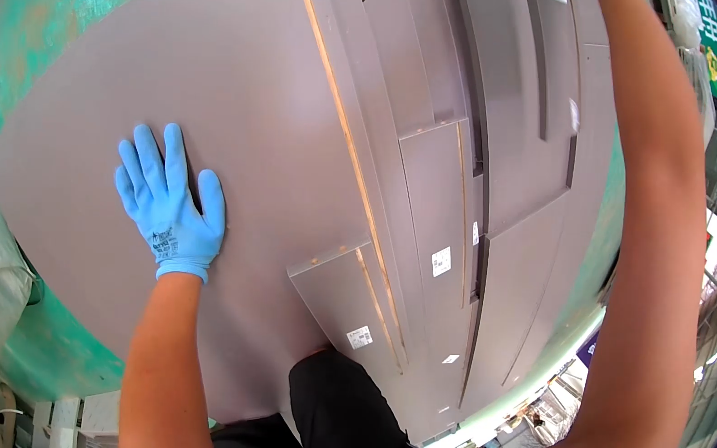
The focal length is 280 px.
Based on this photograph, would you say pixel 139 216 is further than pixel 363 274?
No

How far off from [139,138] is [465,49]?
0.456 m

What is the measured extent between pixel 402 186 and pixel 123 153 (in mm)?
364

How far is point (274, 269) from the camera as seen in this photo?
0.370 meters

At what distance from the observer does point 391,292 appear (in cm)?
47.7

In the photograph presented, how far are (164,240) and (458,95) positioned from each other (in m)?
0.454

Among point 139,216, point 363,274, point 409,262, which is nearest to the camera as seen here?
point 139,216

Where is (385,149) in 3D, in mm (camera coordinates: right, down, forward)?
(35, -95, 350)

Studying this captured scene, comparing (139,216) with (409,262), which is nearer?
(139,216)

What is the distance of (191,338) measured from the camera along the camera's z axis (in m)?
0.213

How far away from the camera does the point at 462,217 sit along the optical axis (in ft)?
1.545

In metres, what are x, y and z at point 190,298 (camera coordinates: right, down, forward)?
(-0.168, 0.075, 0.236)

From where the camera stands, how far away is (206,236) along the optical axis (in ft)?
0.889

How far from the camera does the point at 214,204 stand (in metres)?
0.274

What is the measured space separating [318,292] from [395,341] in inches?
9.79

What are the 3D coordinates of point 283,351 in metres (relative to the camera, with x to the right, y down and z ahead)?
(-0.138, 0.238, 0.468)

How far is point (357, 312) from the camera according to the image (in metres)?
0.446

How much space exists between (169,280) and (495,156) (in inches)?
19.54

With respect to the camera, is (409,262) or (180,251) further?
(409,262)

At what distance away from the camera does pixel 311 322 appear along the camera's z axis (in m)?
0.427

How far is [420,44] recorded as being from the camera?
31.6 cm

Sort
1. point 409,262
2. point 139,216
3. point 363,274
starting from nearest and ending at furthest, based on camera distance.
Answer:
point 139,216 < point 363,274 < point 409,262

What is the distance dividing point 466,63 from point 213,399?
849mm
